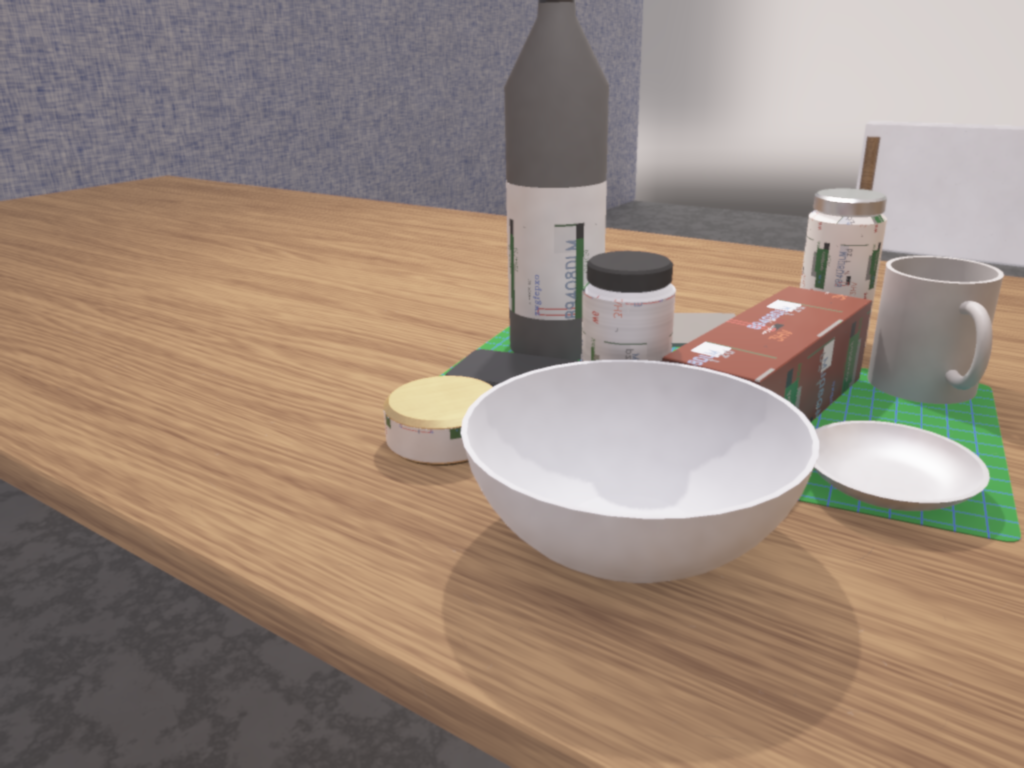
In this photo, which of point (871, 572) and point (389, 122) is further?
point (389, 122)

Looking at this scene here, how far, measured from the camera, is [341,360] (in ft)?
2.426

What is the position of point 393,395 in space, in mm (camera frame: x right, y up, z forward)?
(-85, -8, 574)

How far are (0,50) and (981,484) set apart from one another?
2.626 m

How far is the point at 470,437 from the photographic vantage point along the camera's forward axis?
1.459ft

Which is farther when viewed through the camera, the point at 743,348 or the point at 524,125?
the point at 524,125

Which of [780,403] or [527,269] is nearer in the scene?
[780,403]

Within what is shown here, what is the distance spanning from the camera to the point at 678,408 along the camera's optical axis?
1.706 feet

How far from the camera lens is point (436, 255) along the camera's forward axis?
1099mm

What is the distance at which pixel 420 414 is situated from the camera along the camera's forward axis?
544 mm

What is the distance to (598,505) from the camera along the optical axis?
1.617 feet

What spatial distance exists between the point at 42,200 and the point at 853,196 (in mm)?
1516

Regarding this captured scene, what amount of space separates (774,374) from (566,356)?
24.0cm

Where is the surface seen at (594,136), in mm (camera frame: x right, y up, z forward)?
(68, 203, 656)

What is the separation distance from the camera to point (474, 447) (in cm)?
45.1

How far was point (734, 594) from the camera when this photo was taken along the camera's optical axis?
418 millimetres

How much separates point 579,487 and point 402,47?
3.350 m

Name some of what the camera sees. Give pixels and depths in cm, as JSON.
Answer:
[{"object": "bowl", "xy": [898, 465], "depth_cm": 52.9}, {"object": "jar", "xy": [845, 243], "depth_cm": 68.0}]
